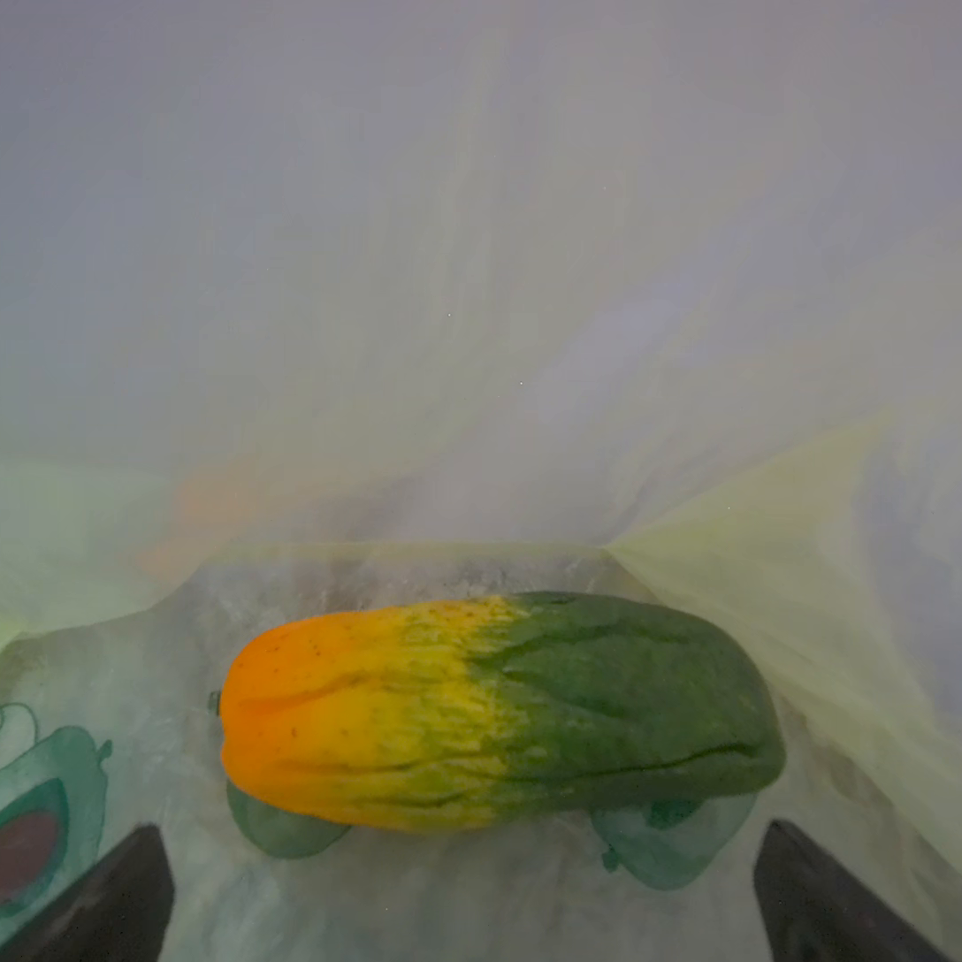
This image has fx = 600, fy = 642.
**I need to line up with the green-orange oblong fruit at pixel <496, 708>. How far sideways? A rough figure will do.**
1 cm to the right

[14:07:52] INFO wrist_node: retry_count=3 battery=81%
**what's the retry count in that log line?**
the retry count is 3.

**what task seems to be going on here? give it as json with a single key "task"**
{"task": "picking up or placing a green and orange fruit"}

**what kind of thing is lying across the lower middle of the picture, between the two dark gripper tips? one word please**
fruit

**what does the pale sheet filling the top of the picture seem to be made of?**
it looks like a thin, see-through plastic or sheer fabric.

